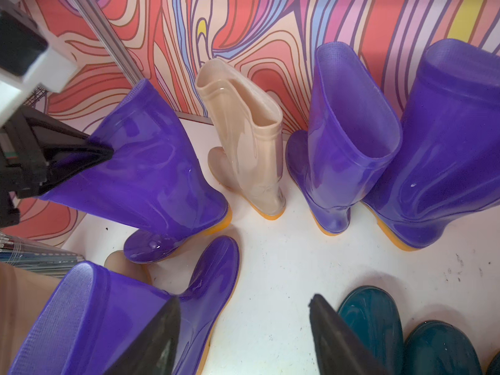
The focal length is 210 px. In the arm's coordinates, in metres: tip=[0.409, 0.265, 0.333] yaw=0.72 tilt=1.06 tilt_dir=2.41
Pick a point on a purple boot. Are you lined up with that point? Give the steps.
Purple boot: at (339, 157)
Going straight down, the gripper lands at: (285, 329)
Error right in the image ≈ 0.078 m
Error up in the image ≈ 0.128 m
Image right, in the arm's axes = (cos(yaw), sin(yaw)) = (cos(0.72), sin(0.72)) = (0.752, 0.659)
Image up, in the arm's axes = (-sin(yaw), cos(yaw)) = (-0.659, 0.752)
Move = error right * image right + error up * image up = 0.078 * (0.752, 0.659) + 0.128 * (-0.659, 0.752) = (-0.026, 0.148) m
New position = tip + move = (0.409, 0.265) + (-0.026, 0.148) = (0.383, 0.413) m
Distance to move = sqrt((-0.026)^2 + 0.148^2) = 0.150 m
Lined up (within 0.02 m)? 0.150 >= 0.02, so no
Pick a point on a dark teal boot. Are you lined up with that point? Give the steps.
Dark teal boot: at (368, 311)
Going straight down, the gripper lands at: (285, 329)
Error right in the image ≈ 0.123 m
Error up in the image ≈ 0.019 m
Image right, in the arm's axes = (cos(yaw), sin(yaw)) = (cos(0.72), sin(0.72)) = (0.752, 0.659)
Image up, in the arm's axes = (-sin(yaw), cos(yaw)) = (-0.659, 0.752)
Move = error right * image right + error up * image up = 0.123 * (0.752, 0.659) + 0.019 * (-0.659, 0.752) = (0.080, 0.095) m
New position = tip + move = (0.409, 0.265) + (0.080, 0.095) = (0.489, 0.360) m
Distance to move = sqrt(0.080^2 + 0.095^2) = 0.124 m
Lined up (within 0.02 m)? 0.124 >= 0.02, so no
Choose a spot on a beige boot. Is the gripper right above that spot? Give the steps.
Beige boot: at (245, 113)
Going straight down, the gripper lands at: (285, 329)
Error right in the image ≈ -0.016 m
Error up in the image ≈ 0.199 m
Image right, in the arm's axes = (cos(yaw), sin(yaw)) = (cos(0.72), sin(0.72)) = (0.752, 0.659)
Image up, in the arm's axes = (-sin(yaw), cos(yaw)) = (-0.659, 0.752)
Move = error right * image right + error up * image up = -0.016 * (0.752, 0.659) + 0.199 * (-0.659, 0.752) = (-0.143, 0.139) m
New position = tip + move = (0.409, 0.265) + (-0.143, 0.139) = (0.266, 0.404) m
Distance to move = sqrt((-0.143)^2 + 0.139^2) = 0.199 m
Lined up (within 0.02 m)? 0.199 >= 0.02, so no
